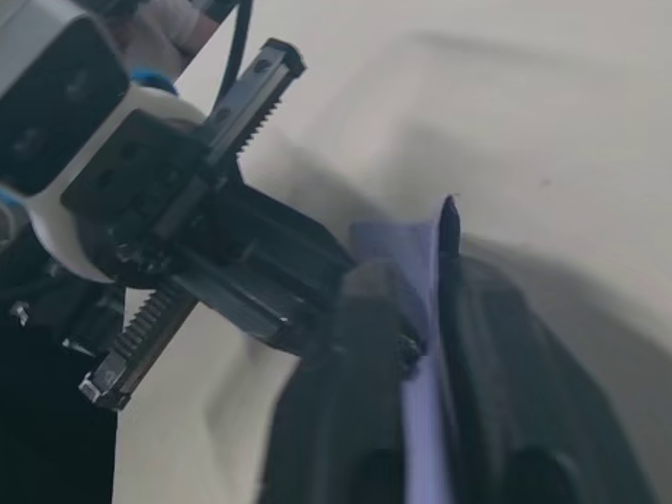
[INFO] closer to viewer point <100, 106> vs point <171, 112>: point <100, 106>
[INFO] closer to viewer point <52, 34> vs point <66, 141>: point <52, 34>
[INFO] closer to viewer point <550, 175> vs point <398, 148>: point <550, 175>
